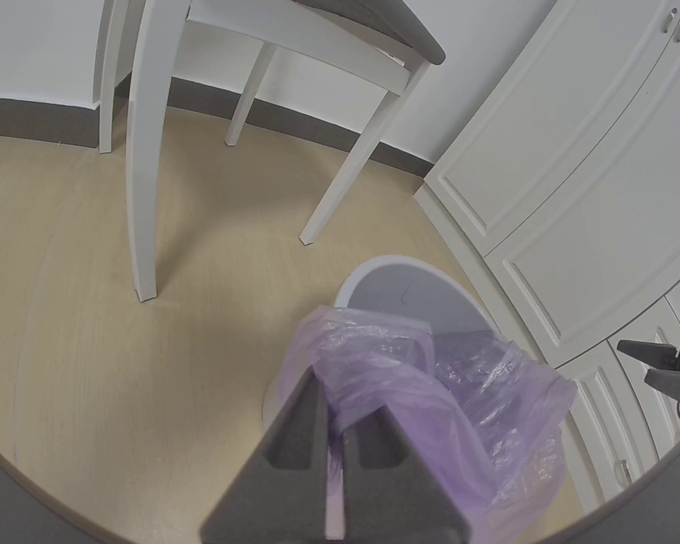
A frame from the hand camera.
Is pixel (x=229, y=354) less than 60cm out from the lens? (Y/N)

Y.

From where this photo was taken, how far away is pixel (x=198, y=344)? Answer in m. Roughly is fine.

0.34m.

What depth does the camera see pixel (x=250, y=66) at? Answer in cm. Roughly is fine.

59cm.

